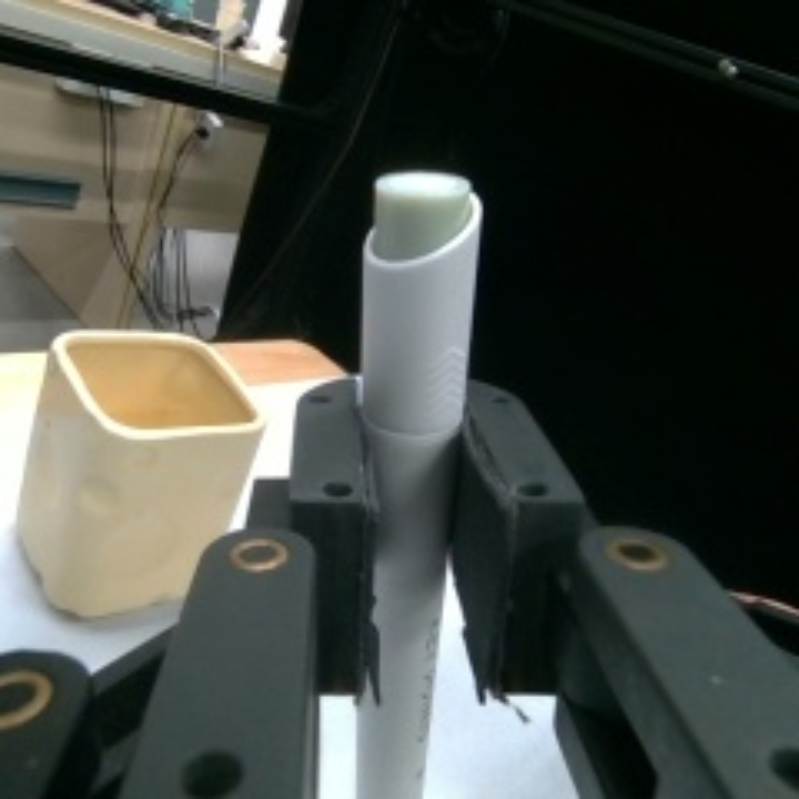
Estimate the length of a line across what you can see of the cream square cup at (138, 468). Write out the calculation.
True span ~ 13.3 cm
Edge pixels: (107, 613), (168, 333)
Apparent span = sqrt((168 - 107)**2 + (613 - 333)**2) = 287 px
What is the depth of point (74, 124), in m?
1.452
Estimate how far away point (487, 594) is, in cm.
8.2
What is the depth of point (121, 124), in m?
1.505
